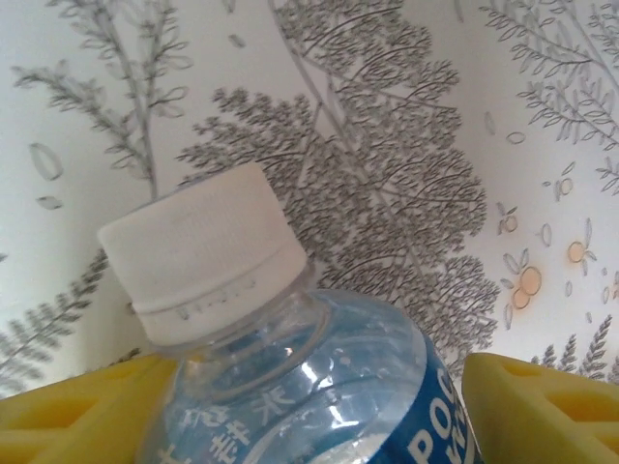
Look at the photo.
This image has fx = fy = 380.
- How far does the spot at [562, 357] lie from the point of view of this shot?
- 5.9 inches
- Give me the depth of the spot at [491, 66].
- 4.8 inches
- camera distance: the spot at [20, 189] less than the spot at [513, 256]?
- Yes
